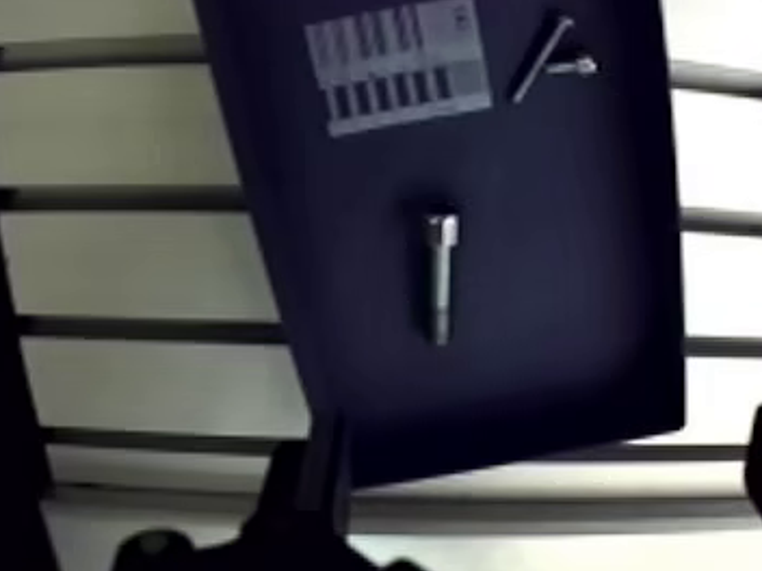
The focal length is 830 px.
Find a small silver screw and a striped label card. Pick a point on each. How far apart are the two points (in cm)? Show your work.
Small silver screw: pixel (574, 68), depth: about 23.5 cm
Striped label card: pixel (399, 65), depth: about 24.0 cm
Gap across the image: about 5.2 cm
Depth gap = 24.0 - 23.5 = 0.5 cm
Straight-line distance = sqrt(gap across the image^2 + depth gap^2) = sqrt(5.2^2 + 0.5^2) = 5.2 cm
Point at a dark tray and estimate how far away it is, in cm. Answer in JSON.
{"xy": [576, 290], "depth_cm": 27.9}
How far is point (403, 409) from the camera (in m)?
0.298
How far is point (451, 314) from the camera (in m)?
0.273
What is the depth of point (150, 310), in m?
0.286
